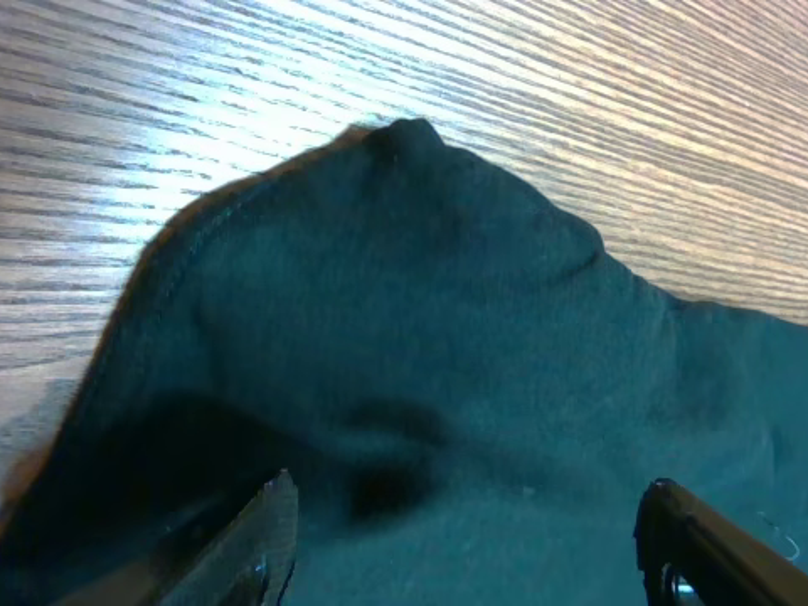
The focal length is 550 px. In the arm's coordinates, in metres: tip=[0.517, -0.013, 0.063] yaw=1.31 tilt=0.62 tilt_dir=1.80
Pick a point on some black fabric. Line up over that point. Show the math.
Black fabric: at (389, 335)
Going straight down, the gripper lands at: (346, 394)
Error right in the image ≈ 0.012 m
Error up in the image ≈ 0.014 m
Image right, in the arm's axes = (cos(yaw), sin(yaw)) = (cos(1.31), sin(1.31)) = (0.258, 0.966)
Image up, in the arm's axes = (-sin(yaw), cos(yaw)) = (-0.966, 0.258)
Move = error right × image right + error up × image up = 0.012 × (0.258, 0.966) + 0.014 × (-0.966, 0.258) = (-0.010, 0.015) m
Target = tip + move = (0.517, -0.013) + (-0.010, 0.015) = (0.507, 0.002) m
Length of the move = √((-0.010)² + 0.015²) = 0.018 m
Lined up already (within 0.02 m)? 0.018 < 0.02, so yes
